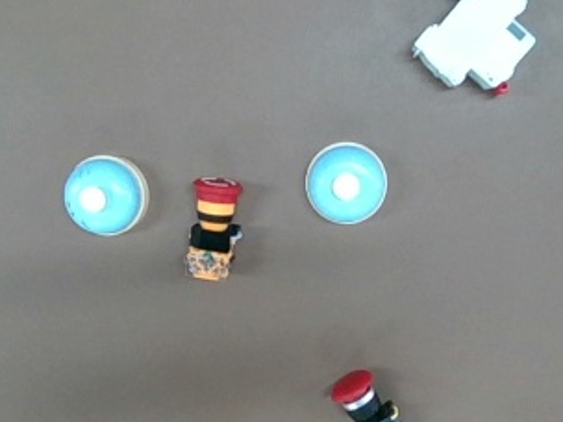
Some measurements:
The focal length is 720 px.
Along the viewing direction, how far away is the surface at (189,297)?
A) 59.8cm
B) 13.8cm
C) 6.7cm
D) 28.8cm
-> A
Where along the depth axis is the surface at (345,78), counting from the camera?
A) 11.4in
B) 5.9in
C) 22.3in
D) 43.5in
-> C
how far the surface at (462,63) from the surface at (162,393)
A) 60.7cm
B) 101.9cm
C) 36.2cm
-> C
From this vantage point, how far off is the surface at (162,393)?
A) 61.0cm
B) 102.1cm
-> A
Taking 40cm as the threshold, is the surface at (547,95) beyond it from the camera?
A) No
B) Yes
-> B
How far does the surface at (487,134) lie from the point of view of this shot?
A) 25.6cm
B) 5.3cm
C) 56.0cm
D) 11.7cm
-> C
